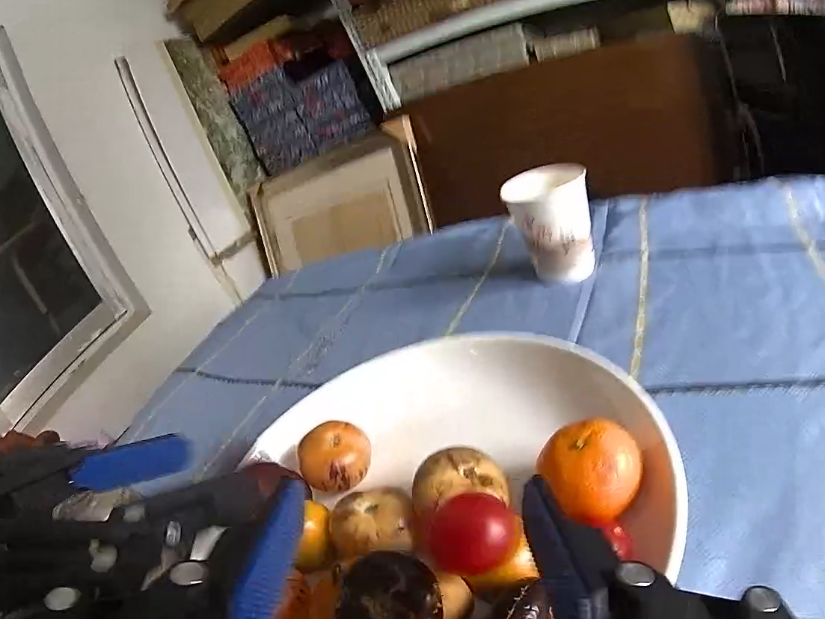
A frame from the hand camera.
**If told to leave out the wider object, which of the dark purple fruit seen at (389, 598) or the paper cup seen at (547, 203) would you keep?**
The dark purple fruit.

**If the tan round fruit seen at (335, 453) were moved to exactly where the dark purple fruit seen at (389, 598) is, would it look smaller in the photo?**
No.

**If a robot mixed up left and right and fetched what it thought was the left one of the paper cup seen at (547, 203) and the dark purple fruit seen at (389, 598) in this image, which would it bring, the paper cup seen at (547, 203) or the dark purple fruit seen at (389, 598)?**
The paper cup.

**Would the red tomato seen at (472, 528) need a longer hook than the tan round fruit seen at (335, 453) to pull it in to the camera?**
No.

**If the aim is to nudge the tan round fruit seen at (335, 453) so it ends up further from the paper cup seen at (547, 203), should the gripper contact the tan round fruit seen at (335, 453) on its left or right side from the camera's perspective?**
Right.

**If this were one lens of a stereo pair, which would show the larger disparity between left and right images: the red tomato seen at (472, 528) or the paper cup seen at (547, 203)?**
The red tomato.

